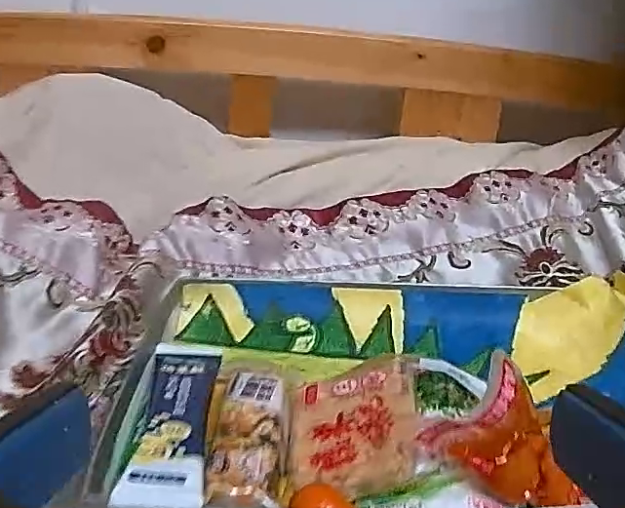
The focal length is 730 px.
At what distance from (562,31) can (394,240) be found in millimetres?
396

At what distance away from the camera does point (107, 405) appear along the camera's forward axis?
1.398 ft

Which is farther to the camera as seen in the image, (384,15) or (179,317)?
(384,15)

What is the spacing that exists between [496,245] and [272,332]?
0.801ft

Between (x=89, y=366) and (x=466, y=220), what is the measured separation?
382mm

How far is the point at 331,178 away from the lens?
2.318ft

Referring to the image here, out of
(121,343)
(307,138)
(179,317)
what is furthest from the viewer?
(307,138)

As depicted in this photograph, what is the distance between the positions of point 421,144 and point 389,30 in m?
0.156

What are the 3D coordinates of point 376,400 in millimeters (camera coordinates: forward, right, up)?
(406, 36, -84)

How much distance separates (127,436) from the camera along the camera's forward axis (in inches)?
15.48

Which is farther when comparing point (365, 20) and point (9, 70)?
point (365, 20)

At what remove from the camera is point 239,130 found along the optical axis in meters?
0.767

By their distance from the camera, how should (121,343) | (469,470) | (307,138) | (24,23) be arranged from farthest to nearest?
(307,138)
(24,23)
(121,343)
(469,470)

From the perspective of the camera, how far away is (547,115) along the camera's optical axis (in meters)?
0.817

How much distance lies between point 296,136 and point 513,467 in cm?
50.6

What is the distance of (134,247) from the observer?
1.948 ft

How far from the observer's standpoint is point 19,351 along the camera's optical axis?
0.485 metres

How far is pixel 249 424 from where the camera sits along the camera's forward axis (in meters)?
0.396

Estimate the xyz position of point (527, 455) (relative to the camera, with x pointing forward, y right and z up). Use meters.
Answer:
(0.360, 0.112, -0.107)

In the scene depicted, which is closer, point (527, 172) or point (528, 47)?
point (527, 172)

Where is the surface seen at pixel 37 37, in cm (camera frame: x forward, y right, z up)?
(70.0, -29.1, 22.5)

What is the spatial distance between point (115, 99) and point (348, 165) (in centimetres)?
24.4

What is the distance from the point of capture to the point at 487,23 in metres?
0.822
